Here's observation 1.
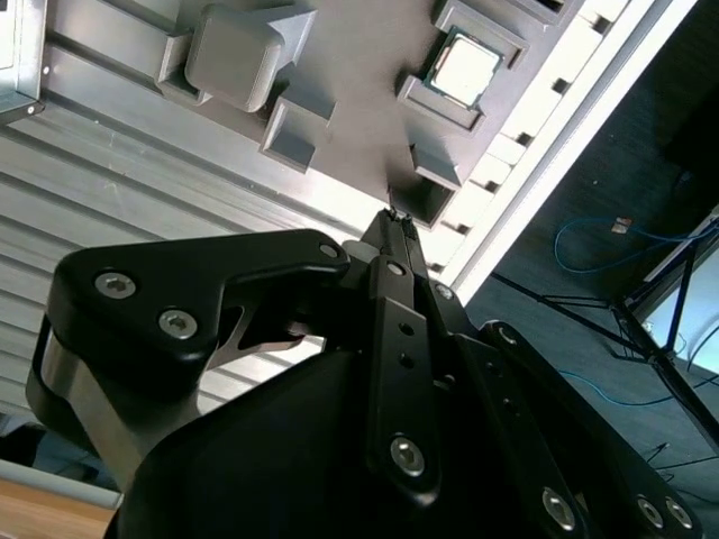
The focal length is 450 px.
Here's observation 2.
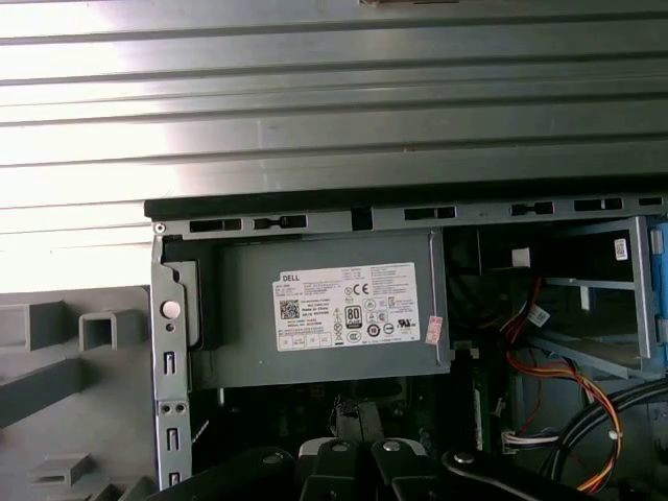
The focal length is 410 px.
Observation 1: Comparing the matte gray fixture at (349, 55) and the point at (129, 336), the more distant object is the matte gray fixture at (349, 55).
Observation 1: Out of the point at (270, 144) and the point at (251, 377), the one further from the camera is the point at (251, 377).
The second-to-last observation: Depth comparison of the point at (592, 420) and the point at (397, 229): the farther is the point at (397, 229).
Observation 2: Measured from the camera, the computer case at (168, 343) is 20.6cm away.
